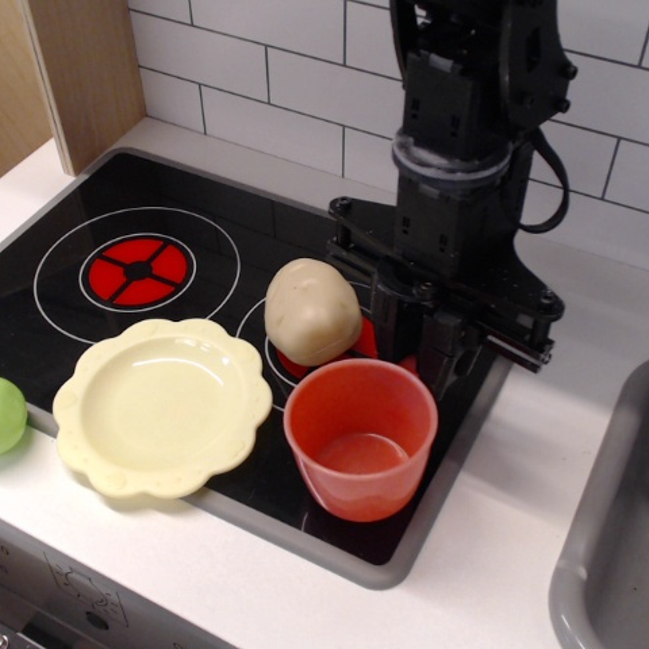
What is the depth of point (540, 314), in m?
0.283
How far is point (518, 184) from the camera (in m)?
0.301
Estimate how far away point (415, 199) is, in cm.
28.7
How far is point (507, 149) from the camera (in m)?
0.276
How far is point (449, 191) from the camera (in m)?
0.274
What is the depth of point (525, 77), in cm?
24.5
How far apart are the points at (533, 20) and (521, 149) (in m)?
0.061
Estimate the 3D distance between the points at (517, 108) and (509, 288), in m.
0.068
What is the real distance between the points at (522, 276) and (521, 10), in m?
0.102
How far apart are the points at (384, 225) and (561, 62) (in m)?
0.091
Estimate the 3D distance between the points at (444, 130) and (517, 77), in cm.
3.0
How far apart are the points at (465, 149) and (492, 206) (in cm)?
3.7
